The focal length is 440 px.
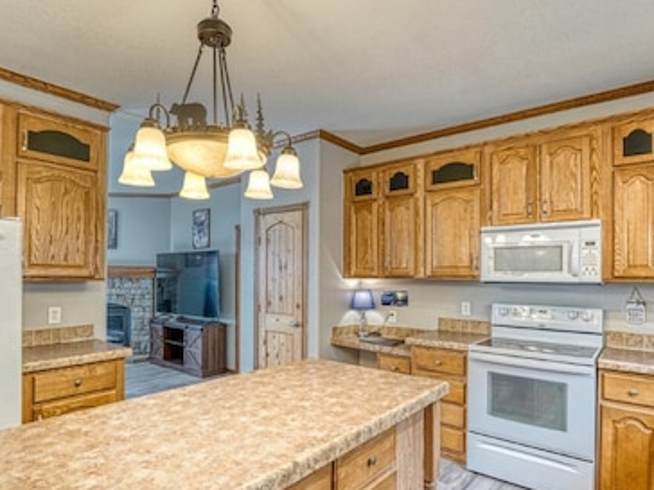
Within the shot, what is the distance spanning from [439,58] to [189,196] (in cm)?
167

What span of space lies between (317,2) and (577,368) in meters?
2.52

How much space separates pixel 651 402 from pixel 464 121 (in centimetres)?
247

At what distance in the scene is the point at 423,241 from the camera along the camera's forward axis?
3760mm

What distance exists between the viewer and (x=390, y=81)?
3.04 m

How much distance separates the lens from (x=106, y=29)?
2406mm

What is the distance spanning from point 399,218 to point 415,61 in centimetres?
147

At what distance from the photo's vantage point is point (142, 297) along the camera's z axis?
285 inches

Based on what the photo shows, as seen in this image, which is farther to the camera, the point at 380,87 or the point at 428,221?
the point at 428,221

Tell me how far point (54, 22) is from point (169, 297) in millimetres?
5042

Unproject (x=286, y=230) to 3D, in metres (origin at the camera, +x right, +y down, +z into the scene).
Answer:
(-0.40, -0.12, 4.41)

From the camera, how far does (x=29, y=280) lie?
2.96m

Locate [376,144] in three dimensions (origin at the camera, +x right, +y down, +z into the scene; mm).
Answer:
(490, -977, 4483)

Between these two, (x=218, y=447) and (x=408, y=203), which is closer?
(x=218, y=447)

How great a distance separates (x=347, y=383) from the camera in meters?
1.98

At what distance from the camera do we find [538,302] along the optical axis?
11.2 ft

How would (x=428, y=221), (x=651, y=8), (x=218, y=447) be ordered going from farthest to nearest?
(x=428, y=221), (x=651, y=8), (x=218, y=447)

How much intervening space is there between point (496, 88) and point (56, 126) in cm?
302

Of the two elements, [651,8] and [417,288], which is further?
[417,288]

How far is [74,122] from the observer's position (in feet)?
10.4

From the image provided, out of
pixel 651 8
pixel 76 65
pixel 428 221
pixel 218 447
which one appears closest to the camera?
pixel 218 447

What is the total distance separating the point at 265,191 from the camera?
210cm

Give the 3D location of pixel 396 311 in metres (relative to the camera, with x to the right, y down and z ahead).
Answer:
(0.66, 0.65, 4.23)
